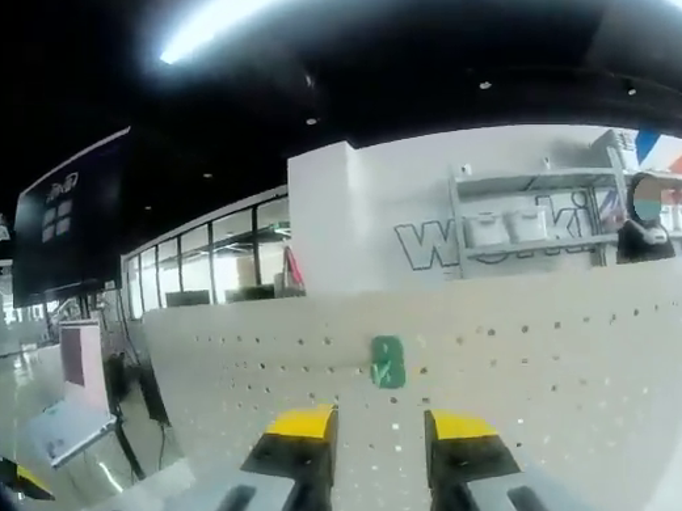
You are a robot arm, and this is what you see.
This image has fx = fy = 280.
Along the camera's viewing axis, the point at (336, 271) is 2.7 m out.
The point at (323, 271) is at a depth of 2.8 m.
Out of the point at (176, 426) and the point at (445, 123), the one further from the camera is the point at (445, 123).
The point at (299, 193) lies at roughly 3.0 m from the camera.
